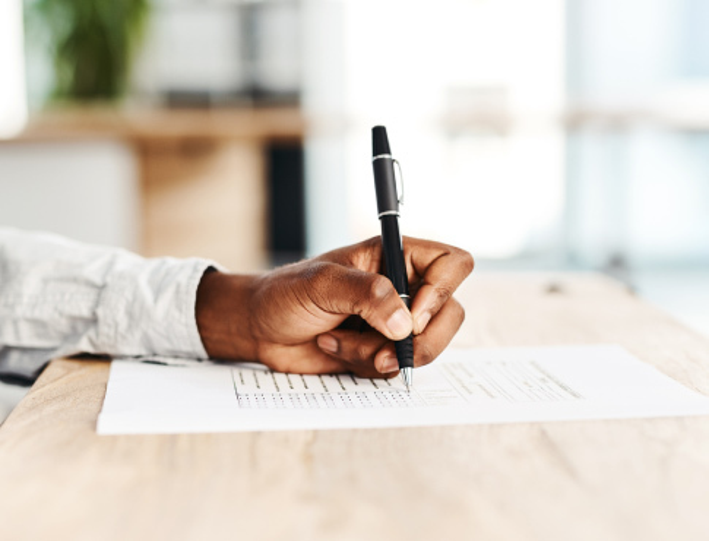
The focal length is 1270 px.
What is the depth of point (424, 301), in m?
0.643
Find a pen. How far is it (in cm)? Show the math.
Position in the image: (392, 237)
Edge pixels: (377, 126), (410, 386)
Apparent span = √((410 - 377)² + (386 - 126)²) = 262 px
Actual span ≈ 13.8 cm
Distance = focal length × actual span / apparent span = 1270 × 13.8 / 262 = 66.9 cm
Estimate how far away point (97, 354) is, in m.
0.697
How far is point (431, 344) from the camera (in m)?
0.637
